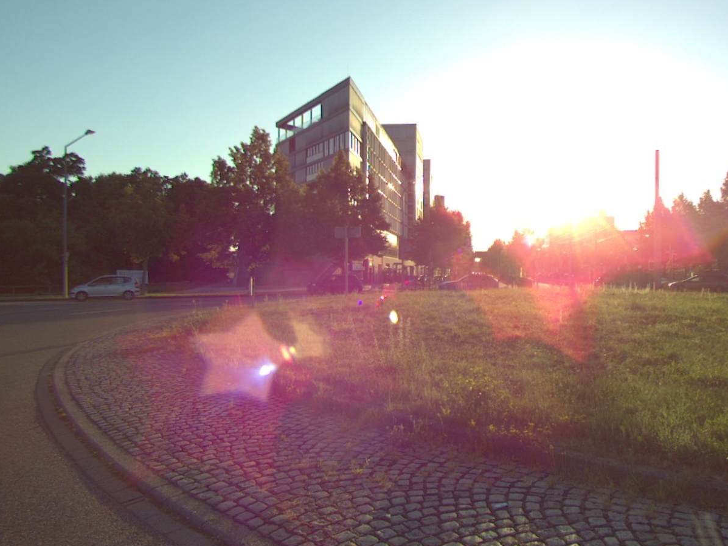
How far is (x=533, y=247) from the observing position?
7737cm

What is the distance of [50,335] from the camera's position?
15.3 metres

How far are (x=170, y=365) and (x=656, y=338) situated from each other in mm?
7511

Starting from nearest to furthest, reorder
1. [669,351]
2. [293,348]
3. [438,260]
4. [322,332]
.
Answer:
1. [669,351]
2. [293,348]
3. [322,332]
4. [438,260]

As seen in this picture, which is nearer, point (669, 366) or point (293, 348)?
point (669, 366)

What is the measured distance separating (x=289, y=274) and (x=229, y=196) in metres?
32.1

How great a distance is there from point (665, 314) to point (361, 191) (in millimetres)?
42843

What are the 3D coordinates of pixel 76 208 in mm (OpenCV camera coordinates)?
(-35049, -7838, 78489)

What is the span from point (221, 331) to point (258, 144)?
133 ft

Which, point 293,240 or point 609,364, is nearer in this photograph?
point 609,364

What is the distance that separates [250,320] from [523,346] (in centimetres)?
792

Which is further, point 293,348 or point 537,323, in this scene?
point 537,323

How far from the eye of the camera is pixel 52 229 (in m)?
58.5

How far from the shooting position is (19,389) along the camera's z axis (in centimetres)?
815

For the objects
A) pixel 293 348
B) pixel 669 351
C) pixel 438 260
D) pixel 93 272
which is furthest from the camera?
pixel 438 260

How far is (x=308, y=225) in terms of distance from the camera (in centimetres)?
5019

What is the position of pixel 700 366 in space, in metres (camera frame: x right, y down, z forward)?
(3.83, 1.03, 6.57)

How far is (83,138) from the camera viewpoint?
40023mm

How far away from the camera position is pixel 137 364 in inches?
368

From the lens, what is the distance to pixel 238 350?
9716mm

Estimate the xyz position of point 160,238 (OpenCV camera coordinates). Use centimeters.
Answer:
(-1535, -264, 4816)

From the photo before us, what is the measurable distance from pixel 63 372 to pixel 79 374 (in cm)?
50

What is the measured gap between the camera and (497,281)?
43.6 m
